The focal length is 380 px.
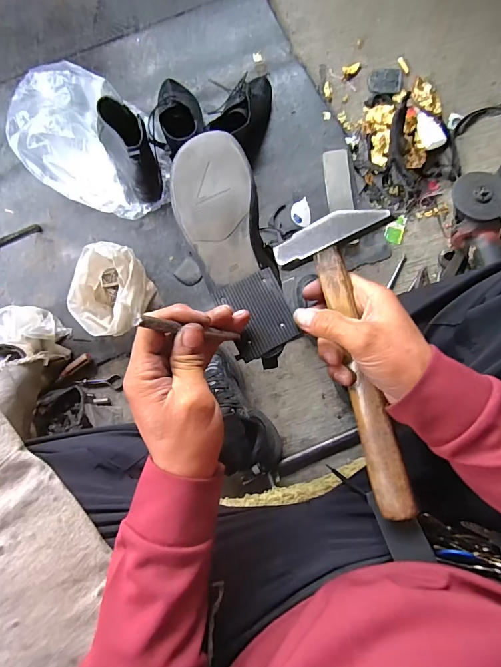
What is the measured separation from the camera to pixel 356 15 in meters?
0.729

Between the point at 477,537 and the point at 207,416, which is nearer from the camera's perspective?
the point at 207,416

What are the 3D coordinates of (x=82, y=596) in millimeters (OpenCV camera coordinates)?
(-141, 221, 321)

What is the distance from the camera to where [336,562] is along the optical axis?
0.343 m

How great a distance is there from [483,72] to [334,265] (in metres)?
0.662

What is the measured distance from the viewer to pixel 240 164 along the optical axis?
1.205 ft

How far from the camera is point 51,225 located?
2.391ft

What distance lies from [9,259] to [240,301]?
23.57 inches

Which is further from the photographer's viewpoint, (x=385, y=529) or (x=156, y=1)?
(x=156, y=1)

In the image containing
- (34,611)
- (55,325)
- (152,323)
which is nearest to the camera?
(152,323)

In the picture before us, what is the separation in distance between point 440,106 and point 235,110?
384 mm

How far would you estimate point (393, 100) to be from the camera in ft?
2.364

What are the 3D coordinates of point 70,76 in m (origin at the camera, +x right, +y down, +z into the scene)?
(-0.322, -0.461, 0.688)

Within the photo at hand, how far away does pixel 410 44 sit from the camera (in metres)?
0.726

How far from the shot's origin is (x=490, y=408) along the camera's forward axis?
0.269m

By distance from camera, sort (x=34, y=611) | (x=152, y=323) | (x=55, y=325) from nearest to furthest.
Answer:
(x=152, y=323) → (x=34, y=611) → (x=55, y=325)

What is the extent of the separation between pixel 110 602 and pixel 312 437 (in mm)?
489

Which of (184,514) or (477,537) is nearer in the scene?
(184,514)

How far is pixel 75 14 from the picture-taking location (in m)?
0.740

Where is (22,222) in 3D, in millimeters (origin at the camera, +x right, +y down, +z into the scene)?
(-434, -212, 728)

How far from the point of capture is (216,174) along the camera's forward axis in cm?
36.9

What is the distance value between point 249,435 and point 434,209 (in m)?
0.538

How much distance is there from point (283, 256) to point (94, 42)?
0.703 metres
